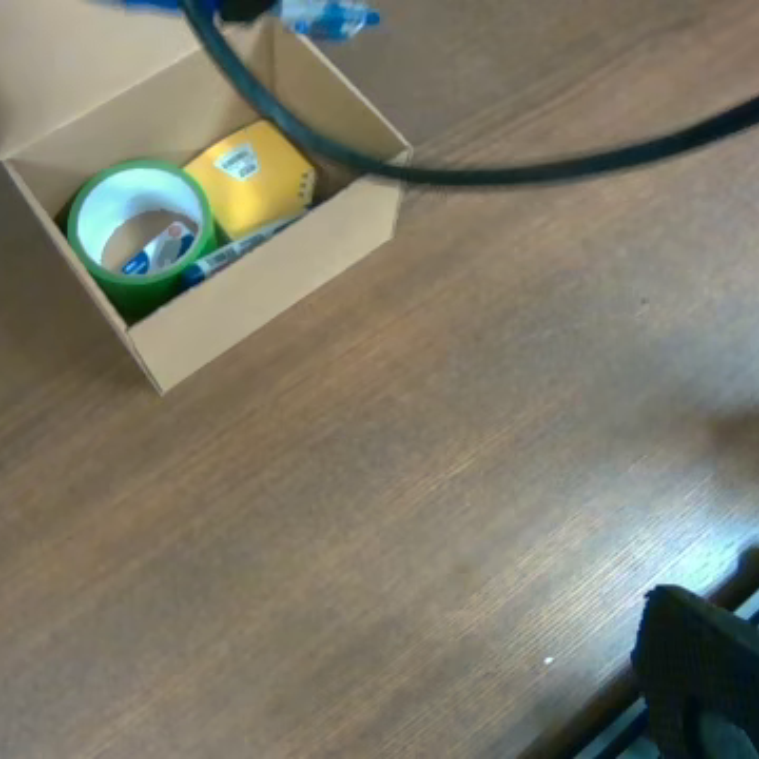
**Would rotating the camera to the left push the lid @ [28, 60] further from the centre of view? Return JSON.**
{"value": "no"}

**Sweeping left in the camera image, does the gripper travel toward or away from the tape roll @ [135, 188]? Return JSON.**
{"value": "toward"}

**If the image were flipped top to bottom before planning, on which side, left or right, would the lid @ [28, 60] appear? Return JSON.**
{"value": "left"}

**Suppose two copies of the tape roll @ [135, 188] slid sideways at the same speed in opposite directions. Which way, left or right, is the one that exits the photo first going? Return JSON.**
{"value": "left"}

